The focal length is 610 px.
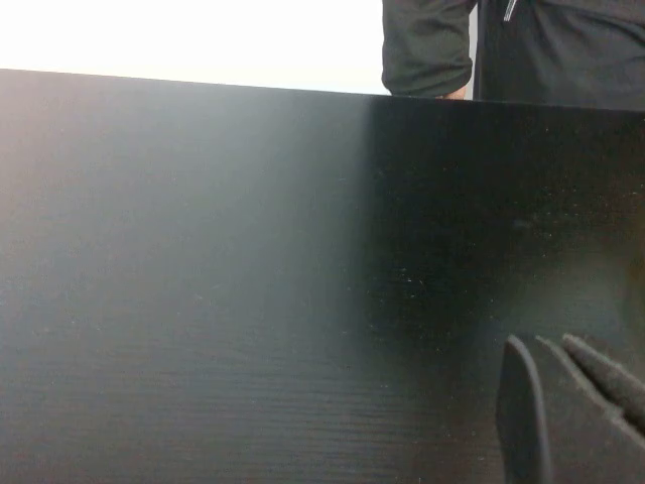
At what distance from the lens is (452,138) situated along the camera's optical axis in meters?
0.41

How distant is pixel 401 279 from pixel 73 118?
25.2 centimetres

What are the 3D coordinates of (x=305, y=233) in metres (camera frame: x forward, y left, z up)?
(0.329, 0.007, 0.012)

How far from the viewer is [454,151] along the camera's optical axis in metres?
0.40

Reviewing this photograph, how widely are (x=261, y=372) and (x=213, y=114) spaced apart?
22.0cm

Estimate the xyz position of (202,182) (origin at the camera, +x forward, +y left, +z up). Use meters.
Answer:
(0.360, 0.069, 0.043)

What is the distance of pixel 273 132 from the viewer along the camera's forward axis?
1.324 ft

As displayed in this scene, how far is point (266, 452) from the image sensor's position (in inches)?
9.21

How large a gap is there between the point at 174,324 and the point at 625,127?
0.34 meters

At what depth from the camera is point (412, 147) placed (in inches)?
15.76

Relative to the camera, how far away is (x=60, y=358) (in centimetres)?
26.1

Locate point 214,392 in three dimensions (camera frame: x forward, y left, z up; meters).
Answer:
(0.252, 0.043, -0.056)

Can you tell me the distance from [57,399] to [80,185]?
0.15 metres

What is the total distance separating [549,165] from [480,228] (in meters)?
0.09

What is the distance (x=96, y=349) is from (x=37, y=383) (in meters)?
0.03

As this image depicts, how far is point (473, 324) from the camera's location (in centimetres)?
28.7

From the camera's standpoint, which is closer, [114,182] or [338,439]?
[338,439]

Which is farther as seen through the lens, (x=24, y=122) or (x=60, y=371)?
(x=24, y=122)

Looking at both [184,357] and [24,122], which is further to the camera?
[24,122]

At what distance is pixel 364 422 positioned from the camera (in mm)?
244

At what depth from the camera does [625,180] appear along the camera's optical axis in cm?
38.5
